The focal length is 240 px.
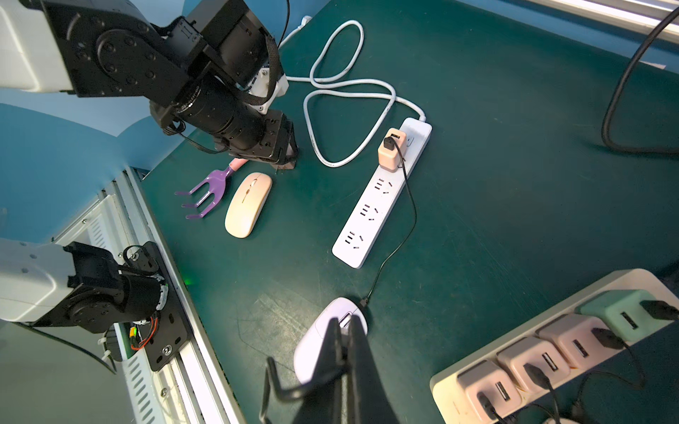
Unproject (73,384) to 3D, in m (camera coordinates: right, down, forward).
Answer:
(-0.433, 0.282, 0.388)

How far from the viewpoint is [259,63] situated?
24.9 centimetres

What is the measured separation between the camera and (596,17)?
326 millimetres

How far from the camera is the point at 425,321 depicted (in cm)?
30.0

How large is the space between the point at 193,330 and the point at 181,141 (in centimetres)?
41.8

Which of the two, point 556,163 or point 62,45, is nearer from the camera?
point 62,45

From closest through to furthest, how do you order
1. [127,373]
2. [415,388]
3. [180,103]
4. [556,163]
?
[180,103], [415,388], [556,163], [127,373]

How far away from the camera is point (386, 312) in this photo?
314mm

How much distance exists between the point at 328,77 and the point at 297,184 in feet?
0.77

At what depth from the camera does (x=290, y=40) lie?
0.58 meters

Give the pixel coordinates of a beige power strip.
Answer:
(624, 275)

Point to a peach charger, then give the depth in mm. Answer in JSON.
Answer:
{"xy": [392, 149], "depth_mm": 325}

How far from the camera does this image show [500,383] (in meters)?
0.21

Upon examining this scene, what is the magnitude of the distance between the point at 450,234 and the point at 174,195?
0.52m

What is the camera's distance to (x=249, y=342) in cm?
34.3

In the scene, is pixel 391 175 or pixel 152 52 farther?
pixel 391 175

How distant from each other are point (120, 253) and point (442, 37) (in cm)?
73.5

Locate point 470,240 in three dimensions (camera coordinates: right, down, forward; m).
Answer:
(0.176, 0.051, 0.320)

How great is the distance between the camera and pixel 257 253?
39.3 cm
